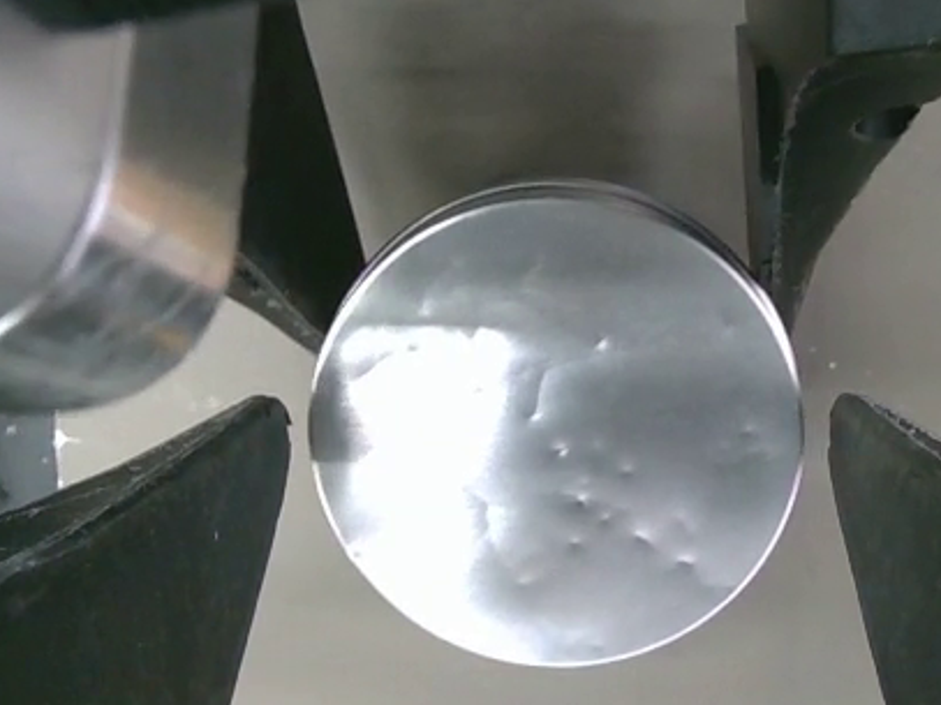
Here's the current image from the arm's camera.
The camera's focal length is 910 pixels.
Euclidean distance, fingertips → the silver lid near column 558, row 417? About 0.1in from the silver lid near column 558, row 417.
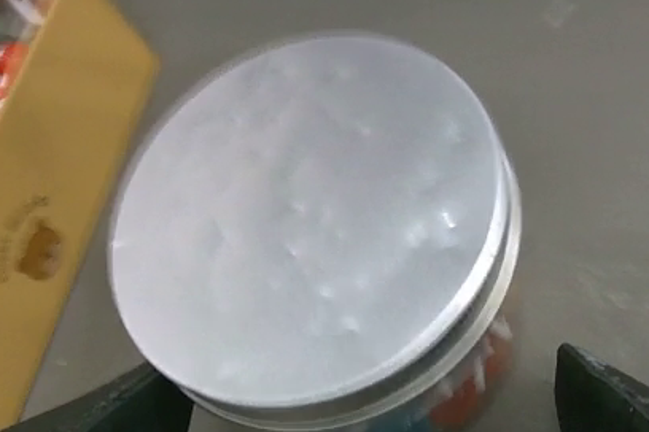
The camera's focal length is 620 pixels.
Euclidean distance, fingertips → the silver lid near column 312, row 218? About 2.2in from the silver lid near column 312, row 218.
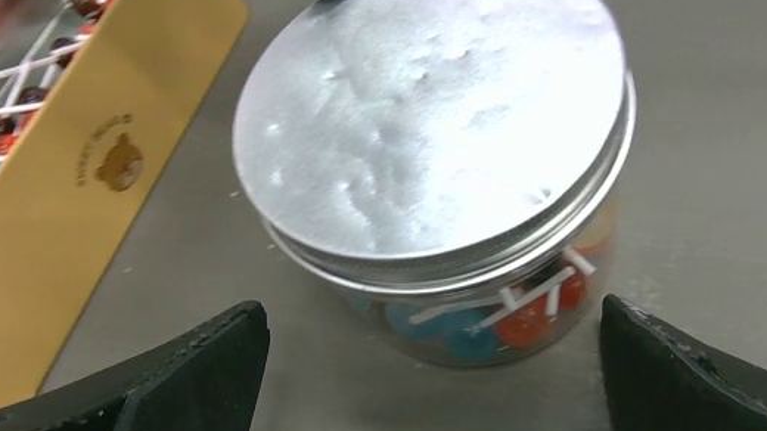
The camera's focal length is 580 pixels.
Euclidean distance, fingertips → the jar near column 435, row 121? About 2.3in from the jar near column 435, row 121.
